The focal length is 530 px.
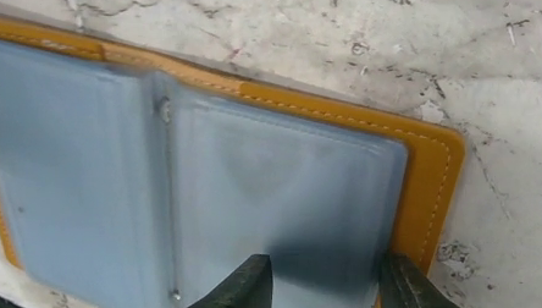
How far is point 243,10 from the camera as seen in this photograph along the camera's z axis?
5.29 inches

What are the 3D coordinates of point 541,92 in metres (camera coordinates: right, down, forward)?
(0.060, -0.014, 0.111)

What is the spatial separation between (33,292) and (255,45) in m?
0.162

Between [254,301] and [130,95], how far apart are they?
0.067 meters

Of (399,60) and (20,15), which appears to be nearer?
(399,60)

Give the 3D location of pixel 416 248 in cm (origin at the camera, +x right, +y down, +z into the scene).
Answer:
(4.0, 2.6, 14.0)

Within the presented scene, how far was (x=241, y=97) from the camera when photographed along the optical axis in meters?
0.143

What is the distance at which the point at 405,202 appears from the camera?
5.31 inches

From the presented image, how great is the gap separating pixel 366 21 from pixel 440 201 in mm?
48

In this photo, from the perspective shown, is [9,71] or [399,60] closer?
[399,60]

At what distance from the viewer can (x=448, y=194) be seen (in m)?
0.130

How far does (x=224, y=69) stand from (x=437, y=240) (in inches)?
2.87

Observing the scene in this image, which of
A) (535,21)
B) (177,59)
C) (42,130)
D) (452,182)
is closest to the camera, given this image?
(535,21)

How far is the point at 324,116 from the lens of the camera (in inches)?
5.29

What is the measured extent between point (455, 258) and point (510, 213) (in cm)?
2.1

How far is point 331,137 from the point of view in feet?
0.432

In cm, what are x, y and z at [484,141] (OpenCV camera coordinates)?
(5.1, -0.3, 12.1)

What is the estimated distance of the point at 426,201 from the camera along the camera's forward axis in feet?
0.435

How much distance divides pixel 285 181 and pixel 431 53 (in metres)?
0.051

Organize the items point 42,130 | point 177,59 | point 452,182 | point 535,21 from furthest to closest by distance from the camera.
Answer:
1. point 42,130
2. point 177,59
3. point 452,182
4. point 535,21

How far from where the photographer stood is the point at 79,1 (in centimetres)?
15.5

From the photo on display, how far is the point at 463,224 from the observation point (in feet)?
0.436

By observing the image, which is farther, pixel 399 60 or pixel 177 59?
pixel 177 59
